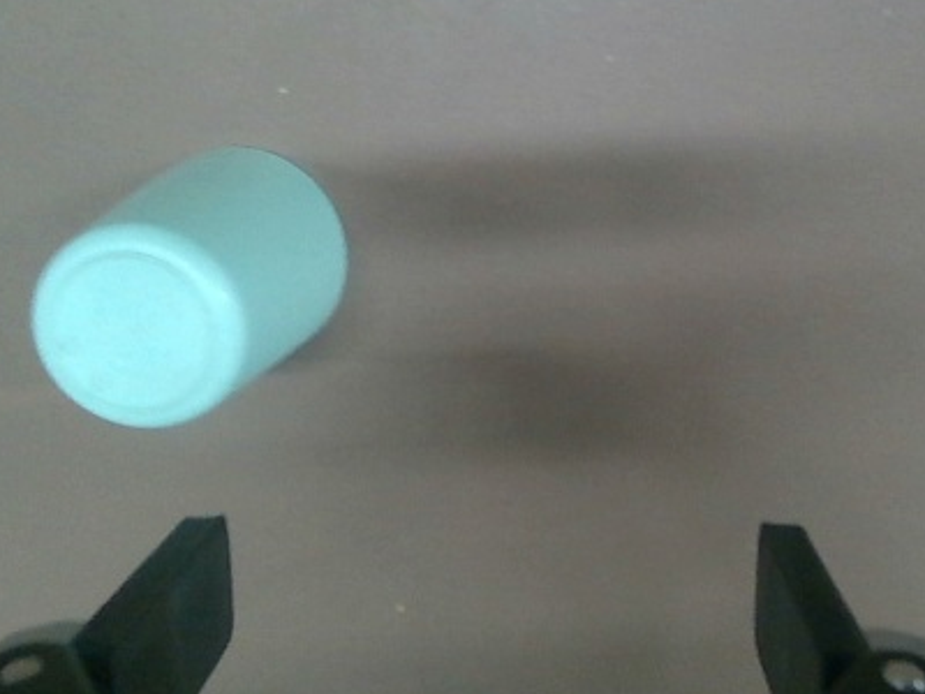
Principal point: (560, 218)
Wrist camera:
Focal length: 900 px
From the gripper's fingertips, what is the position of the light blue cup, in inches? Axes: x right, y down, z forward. (-3.1, -1.8, 2.6)
